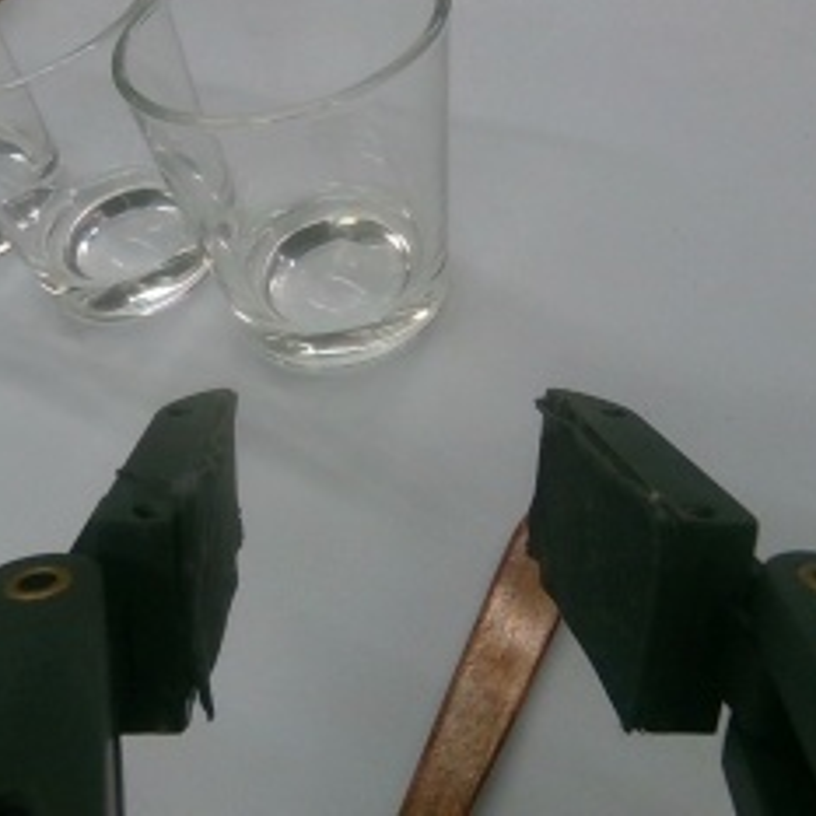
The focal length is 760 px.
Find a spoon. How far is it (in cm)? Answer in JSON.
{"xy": [488, 667], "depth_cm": 15.3}
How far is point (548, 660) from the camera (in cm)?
15.6
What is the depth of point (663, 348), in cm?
19.6
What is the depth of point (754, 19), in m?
0.268
